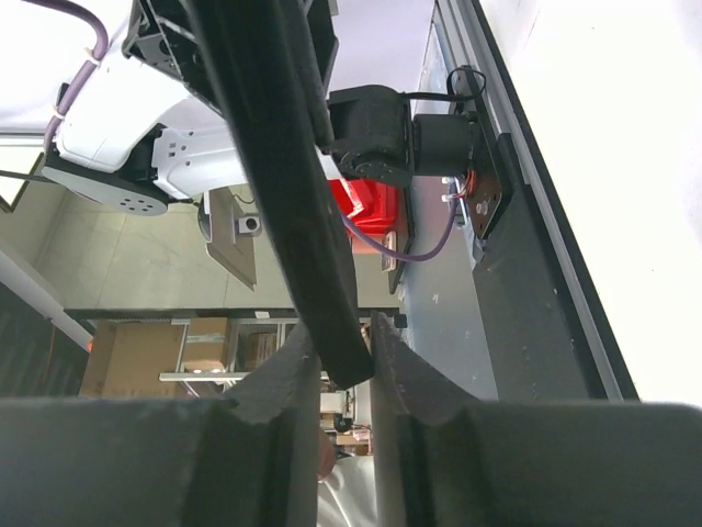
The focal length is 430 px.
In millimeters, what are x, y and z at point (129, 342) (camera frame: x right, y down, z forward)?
(-1476, 483, 2823)

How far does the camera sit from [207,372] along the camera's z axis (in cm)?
270.3

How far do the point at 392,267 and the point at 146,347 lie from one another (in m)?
2.48

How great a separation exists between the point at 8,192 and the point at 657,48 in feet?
11.37

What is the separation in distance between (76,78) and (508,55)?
0.35 metres

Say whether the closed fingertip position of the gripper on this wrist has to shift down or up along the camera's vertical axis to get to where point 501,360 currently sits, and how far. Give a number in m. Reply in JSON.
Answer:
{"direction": "down", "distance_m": 0.063}

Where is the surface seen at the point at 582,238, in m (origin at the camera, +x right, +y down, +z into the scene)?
(0.143, -0.019, 0.263)

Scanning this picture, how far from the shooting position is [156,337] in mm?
2817

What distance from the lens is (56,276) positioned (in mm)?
3013

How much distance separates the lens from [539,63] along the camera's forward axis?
1.043 feet

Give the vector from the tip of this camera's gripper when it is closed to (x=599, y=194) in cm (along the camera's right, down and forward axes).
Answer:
(14.5, -6.1, 9.7)

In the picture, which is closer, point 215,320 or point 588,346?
point 588,346

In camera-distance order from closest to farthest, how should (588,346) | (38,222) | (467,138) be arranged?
(588,346) → (467,138) → (38,222)

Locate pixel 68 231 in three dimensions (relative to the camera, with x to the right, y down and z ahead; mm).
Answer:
(-2121, -285, 3170)

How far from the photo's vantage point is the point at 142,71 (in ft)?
0.94

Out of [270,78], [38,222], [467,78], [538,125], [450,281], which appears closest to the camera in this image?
[270,78]

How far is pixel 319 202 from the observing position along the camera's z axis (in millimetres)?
75

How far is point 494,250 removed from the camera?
39.3 centimetres

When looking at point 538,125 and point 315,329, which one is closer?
point 315,329

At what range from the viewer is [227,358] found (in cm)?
272.7

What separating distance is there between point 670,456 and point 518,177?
1.157ft

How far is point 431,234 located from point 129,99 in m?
0.44

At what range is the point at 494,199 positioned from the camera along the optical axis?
1.236 ft

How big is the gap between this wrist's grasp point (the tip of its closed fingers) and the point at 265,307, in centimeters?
272.6

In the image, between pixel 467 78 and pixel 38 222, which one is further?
pixel 38 222

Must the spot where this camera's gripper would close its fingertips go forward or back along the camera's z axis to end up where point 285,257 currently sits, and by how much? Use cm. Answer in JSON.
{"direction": "back", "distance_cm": 6.9}

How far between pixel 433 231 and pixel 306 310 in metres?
0.55
